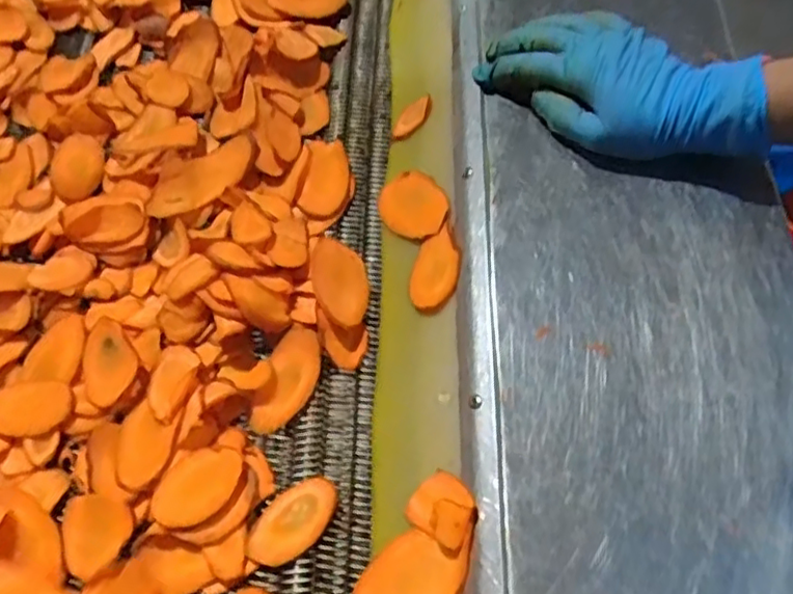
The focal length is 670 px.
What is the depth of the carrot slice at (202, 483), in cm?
40.0
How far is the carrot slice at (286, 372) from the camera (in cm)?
44.1
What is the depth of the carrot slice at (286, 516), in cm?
40.0
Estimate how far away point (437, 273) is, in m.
0.431
